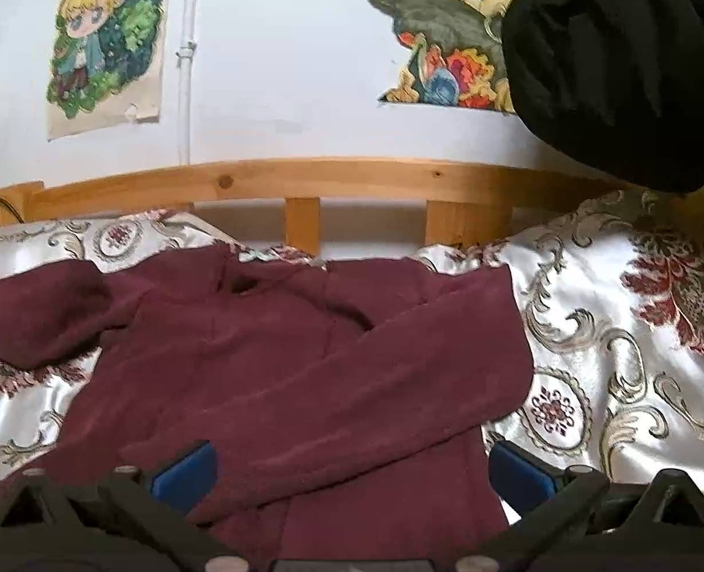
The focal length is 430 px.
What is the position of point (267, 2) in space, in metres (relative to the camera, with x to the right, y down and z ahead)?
(-0.128, -0.446, 0.548)

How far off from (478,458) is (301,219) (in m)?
0.402

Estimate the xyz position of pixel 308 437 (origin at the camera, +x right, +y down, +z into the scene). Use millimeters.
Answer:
(-29, 101, 272)

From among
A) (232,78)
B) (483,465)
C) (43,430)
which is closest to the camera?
(483,465)

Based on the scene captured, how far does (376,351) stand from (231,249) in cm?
30.2

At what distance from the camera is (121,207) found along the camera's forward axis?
570 mm

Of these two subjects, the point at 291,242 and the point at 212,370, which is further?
the point at 291,242

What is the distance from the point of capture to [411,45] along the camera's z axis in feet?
1.819

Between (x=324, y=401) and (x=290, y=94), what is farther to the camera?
(x=290, y=94)

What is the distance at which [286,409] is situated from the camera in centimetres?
29.7

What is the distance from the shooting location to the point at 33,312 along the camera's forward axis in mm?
348

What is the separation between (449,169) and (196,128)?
1.265ft

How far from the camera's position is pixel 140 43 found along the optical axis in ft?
1.847

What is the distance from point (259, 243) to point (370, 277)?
0.223 metres

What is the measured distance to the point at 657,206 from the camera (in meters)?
0.395

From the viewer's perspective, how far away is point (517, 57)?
1.103 ft

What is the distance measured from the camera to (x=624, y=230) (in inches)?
15.27

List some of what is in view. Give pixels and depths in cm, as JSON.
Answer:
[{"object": "maroon sweater", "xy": [291, 368], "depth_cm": 34.0}, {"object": "wall", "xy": [280, 58], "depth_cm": 57.3}, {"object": "glossy white bedspread", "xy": [607, 379], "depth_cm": 28.1}, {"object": "thin white pipe", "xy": [185, 52], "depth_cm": 56.9}]
